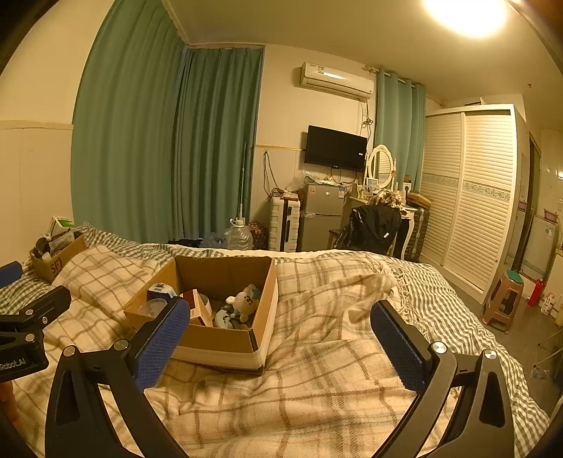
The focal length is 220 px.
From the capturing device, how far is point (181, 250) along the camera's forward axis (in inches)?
24.32

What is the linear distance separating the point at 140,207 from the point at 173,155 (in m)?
0.867

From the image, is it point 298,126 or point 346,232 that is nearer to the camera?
point 346,232

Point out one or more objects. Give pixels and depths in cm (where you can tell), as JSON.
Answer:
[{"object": "box", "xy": [217, 340], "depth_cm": 24.4}, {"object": "stool", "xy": [503, 299]}]

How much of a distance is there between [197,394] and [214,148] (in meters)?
2.393

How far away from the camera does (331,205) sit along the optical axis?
2.120m

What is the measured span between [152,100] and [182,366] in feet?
6.528

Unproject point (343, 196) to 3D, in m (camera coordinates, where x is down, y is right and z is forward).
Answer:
(-0.408, 0.637, 2.126)

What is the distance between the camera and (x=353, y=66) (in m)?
2.007

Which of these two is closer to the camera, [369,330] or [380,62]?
[369,330]

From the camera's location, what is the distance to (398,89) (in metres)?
2.098

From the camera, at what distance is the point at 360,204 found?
7.075ft

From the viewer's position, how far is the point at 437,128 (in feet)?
6.732

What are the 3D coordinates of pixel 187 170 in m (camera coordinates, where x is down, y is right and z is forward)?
(-0.743, -1.065, 2.212)

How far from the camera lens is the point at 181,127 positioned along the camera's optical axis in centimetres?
202.5

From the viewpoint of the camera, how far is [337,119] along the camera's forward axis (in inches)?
87.13

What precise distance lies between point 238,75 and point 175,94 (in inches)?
29.93

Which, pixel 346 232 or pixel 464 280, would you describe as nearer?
pixel 346 232
